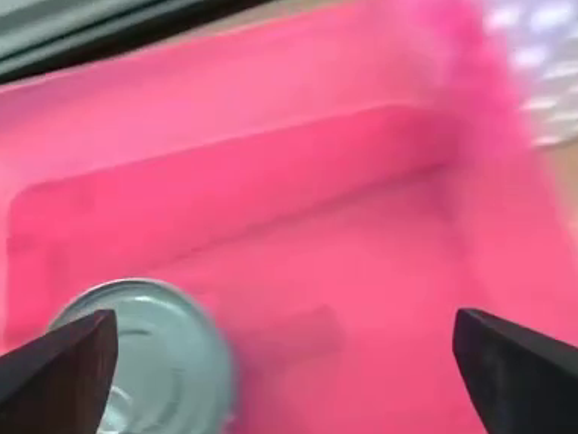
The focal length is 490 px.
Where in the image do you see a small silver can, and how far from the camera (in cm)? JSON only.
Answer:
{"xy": [146, 389], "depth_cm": 18.8}

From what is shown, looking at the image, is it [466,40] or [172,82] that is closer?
[466,40]

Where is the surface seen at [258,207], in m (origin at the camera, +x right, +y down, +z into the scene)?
(-0.016, -0.005, 0.252)

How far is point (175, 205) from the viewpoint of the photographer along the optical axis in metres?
0.255

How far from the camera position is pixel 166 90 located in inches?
9.34

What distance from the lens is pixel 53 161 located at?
0.262 m

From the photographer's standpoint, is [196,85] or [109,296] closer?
[109,296]

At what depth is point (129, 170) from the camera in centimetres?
26.5

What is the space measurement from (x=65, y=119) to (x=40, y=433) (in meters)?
0.202

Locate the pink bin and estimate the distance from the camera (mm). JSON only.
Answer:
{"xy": [392, 161], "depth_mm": 256}

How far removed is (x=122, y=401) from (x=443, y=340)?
140 mm

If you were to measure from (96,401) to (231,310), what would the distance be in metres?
0.142

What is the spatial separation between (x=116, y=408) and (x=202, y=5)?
22.4cm

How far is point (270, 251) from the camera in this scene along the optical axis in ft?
0.795

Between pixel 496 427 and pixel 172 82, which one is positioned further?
pixel 172 82

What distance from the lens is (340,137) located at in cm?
26.3

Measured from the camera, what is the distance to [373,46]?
0.248 m

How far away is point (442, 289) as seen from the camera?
0.754ft

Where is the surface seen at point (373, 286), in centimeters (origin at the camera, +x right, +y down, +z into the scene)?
(3.9, 3.2, 23.2)
